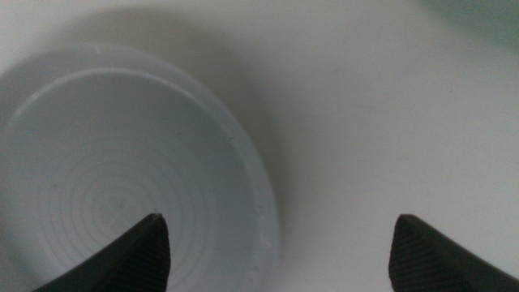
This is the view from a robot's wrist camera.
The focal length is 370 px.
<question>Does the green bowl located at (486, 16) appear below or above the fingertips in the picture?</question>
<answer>above</answer>
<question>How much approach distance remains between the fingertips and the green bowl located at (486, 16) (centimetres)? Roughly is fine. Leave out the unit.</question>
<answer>8</answer>
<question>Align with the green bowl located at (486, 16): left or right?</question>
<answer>right</answer>
